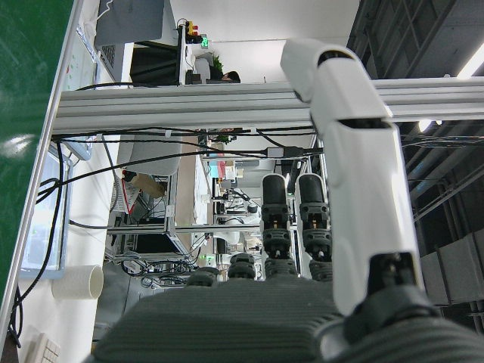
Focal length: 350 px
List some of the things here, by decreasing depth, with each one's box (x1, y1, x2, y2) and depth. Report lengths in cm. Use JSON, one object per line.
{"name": "gray monitor", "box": [95, 0, 165, 48], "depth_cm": 114.2}
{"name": "white paper roll", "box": [51, 265, 104, 299], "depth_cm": 84.3}
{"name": "green board", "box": [0, 0, 73, 297], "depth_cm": 32.7}

